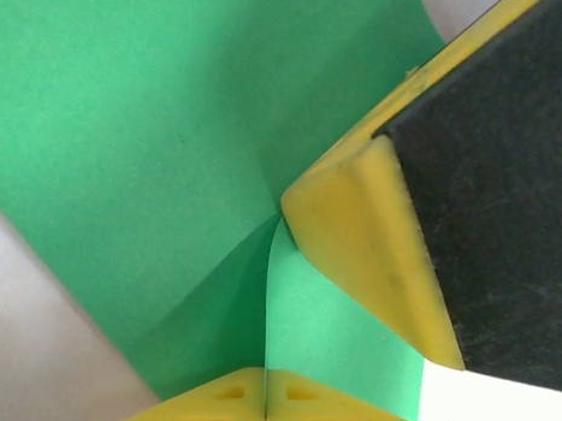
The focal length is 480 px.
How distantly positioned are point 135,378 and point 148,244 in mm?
25

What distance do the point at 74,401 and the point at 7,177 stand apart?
4.0cm

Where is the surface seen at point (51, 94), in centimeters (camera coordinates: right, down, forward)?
(-3.8, -1.9, 7.7)

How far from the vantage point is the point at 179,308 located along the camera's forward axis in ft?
0.285

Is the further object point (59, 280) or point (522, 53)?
point (59, 280)

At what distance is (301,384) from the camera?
82 millimetres

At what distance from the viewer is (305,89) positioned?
0.097 meters

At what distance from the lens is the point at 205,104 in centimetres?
8.8

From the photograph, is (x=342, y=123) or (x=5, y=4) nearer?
(x=5, y=4)

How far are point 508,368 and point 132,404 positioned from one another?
0.208 feet

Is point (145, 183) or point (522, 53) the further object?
point (145, 183)

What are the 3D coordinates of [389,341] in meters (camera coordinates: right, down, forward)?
(0.024, 0.029, 0.107)

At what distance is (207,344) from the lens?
0.293 feet

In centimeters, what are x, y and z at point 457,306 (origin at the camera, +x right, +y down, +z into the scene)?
(2.1, 1.1, 5.6)

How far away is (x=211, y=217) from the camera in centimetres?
8.9

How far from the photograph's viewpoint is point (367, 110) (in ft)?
0.340

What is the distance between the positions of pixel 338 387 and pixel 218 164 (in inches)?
2.10

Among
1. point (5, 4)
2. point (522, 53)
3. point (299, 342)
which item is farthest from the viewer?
point (299, 342)

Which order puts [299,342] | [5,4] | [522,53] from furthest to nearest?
[299,342]
[5,4]
[522,53]

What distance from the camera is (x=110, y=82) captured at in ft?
0.266

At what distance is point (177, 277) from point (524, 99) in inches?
2.50

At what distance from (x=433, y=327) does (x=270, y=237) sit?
4.2cm

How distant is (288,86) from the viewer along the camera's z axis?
3.74 inches
